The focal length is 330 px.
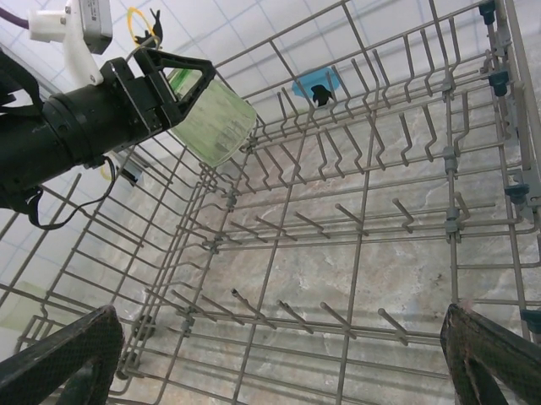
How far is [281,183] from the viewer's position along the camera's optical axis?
512 millimetres

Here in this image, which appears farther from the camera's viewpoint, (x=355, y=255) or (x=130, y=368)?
(x=130, y=368)

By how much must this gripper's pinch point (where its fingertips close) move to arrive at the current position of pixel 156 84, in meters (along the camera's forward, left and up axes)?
(0.177, 0.099, 0.133)

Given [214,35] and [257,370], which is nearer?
[257,370]

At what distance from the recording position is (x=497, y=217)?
1.027ft

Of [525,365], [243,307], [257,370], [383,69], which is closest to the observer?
[525,365]

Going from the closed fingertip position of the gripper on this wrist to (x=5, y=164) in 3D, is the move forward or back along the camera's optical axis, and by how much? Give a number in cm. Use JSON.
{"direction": "forward", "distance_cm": 13.3}

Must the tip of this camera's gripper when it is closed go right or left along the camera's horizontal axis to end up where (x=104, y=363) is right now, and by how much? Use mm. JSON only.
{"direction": "left", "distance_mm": 47}

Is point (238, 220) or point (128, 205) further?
point (128, 205)

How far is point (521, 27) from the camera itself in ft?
1.422

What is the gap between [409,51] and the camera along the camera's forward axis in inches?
18.74

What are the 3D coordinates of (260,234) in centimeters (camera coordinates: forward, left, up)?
(48.3, 1.9, -4.5)

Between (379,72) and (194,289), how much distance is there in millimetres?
450

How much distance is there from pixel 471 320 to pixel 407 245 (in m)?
0.284

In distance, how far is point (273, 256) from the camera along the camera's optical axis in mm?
441

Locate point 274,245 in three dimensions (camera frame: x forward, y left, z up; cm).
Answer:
(44.8, -0.1, -5.7)

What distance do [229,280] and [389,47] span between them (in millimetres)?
421

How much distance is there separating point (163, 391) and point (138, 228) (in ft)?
1.247

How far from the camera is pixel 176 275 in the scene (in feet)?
1.780

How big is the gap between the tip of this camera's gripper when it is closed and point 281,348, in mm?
295

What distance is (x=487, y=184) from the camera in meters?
0.336

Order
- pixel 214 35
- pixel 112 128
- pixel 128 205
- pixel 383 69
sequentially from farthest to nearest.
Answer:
1. pixel 128 205
2. pixel 214 35
3. pixel 383 69
4. pixel 112 128

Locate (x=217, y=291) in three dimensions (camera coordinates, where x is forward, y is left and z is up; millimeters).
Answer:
(466, 79, -125)

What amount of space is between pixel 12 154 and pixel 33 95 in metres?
0.045

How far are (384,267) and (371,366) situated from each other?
0.325 ft

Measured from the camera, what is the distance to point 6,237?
2.199 feet

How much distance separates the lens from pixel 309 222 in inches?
16.96
